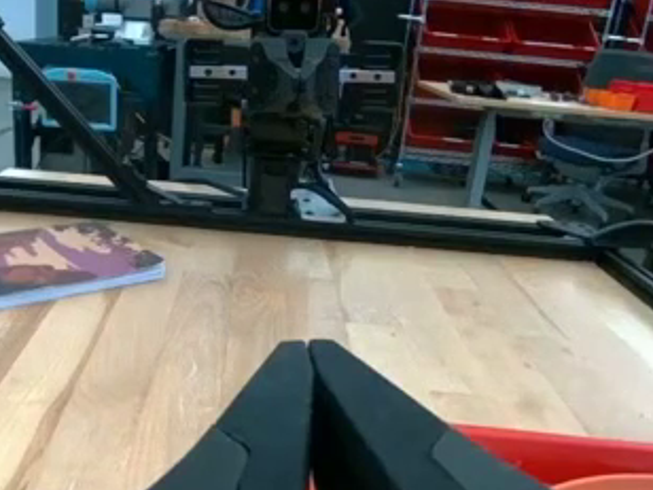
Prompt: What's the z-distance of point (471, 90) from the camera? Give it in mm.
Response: 3660 mm.

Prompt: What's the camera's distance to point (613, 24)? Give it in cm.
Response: 449.8 cm.

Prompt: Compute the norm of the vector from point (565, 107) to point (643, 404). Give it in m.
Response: 3.111 m.

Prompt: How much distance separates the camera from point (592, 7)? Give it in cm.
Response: 435.3 cm.

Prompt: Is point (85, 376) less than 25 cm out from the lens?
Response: No.

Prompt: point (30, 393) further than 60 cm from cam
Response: No.

